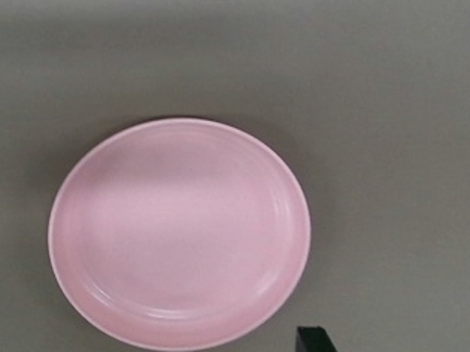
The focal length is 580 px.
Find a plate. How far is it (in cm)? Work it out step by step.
Pixel: (179, 225)
Opposite edges: (49, 234), (309, 234)
Apparent span = 309 - 49 = 260 px
Actual span: about 19.7 cm
Distance = focal length * actual span / apparent span = 580 * 19.7 / 260 = 43.9 cm
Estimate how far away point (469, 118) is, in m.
0.442
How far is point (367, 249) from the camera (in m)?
0.474
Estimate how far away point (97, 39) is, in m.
0.411
